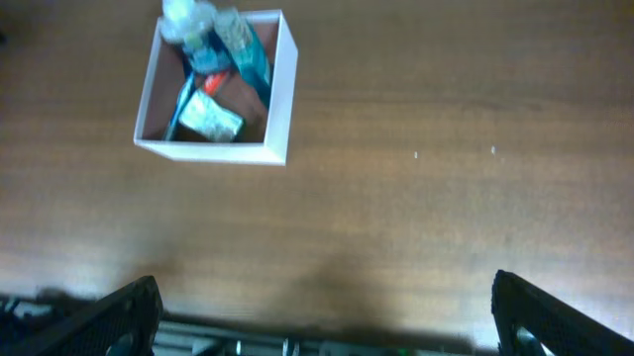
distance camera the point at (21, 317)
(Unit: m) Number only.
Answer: 0.442
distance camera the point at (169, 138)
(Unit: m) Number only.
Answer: 0.491
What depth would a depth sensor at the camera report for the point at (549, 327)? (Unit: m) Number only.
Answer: 0.071
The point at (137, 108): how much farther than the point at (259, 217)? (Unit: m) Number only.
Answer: 0.084
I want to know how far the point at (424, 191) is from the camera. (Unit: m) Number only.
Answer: 0.439
